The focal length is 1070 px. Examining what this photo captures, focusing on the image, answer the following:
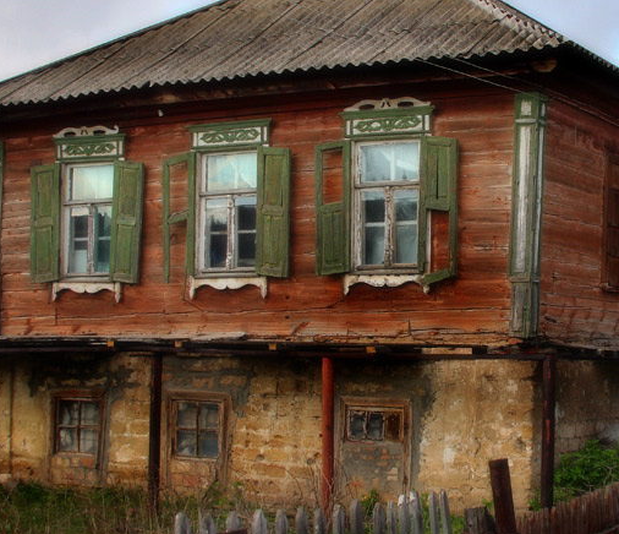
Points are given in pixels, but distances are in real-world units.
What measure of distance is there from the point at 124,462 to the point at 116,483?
0.27 metres

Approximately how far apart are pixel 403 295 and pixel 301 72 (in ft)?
8.72

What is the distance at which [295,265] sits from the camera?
12.2 m

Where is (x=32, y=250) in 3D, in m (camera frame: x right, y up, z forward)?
(-3.56, 0.22, 13.90)

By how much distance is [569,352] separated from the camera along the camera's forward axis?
441 inches

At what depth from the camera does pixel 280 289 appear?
1226 cm

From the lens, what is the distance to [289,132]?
12.2 meters

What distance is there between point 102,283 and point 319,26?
13.7ft

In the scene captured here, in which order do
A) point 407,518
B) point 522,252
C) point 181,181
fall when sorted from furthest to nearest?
point 181,181 → point 522,252 → point 407,518

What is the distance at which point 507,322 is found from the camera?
11.0 m

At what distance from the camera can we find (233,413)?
42.6 feet

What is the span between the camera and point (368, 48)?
11483 mm

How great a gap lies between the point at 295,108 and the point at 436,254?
2413mm

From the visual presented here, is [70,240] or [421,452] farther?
[70,240]

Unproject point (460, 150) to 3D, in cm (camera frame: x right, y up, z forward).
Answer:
(160, 124, 1121)

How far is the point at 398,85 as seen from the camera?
11.4 m

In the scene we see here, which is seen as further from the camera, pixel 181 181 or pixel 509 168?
pixel 181 181

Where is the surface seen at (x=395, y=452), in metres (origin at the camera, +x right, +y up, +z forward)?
(0.96, -2.05, 11.81)

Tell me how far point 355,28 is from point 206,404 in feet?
16.1

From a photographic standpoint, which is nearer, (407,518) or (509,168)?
(407,518)

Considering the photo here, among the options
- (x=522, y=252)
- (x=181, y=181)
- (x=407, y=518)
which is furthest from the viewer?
(x=181, y=181)

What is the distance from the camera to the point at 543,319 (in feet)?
36.3

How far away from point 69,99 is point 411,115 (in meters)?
4.43
